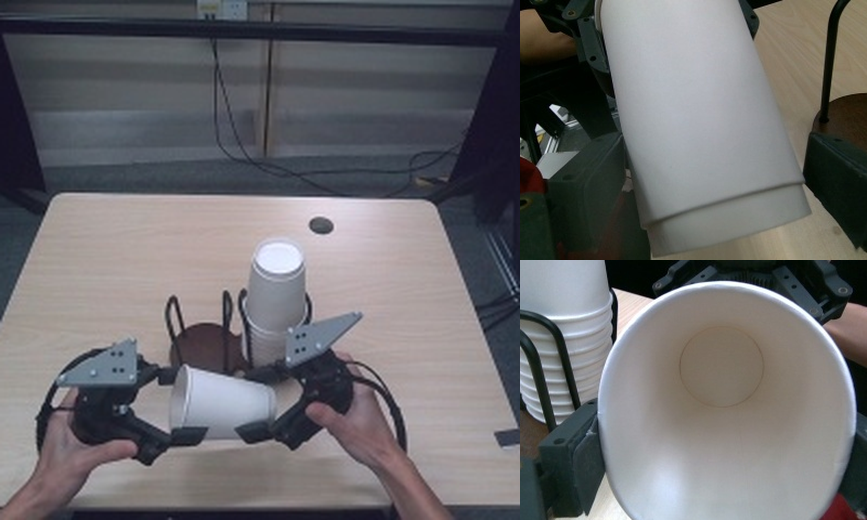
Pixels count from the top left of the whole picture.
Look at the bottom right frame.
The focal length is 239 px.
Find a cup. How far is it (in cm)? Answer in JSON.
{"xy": [723, 413], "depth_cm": 16.4}
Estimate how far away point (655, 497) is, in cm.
8.8
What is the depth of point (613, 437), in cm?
8.0
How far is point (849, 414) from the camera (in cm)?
6.8
